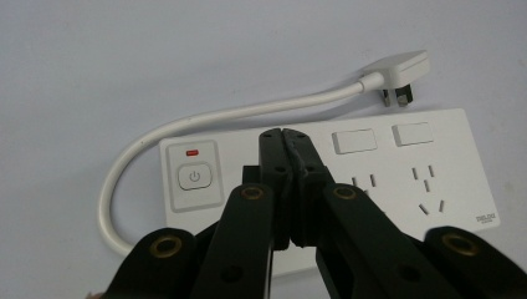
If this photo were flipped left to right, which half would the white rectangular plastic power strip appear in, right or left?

left

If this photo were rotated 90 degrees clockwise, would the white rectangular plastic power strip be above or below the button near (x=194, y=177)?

below

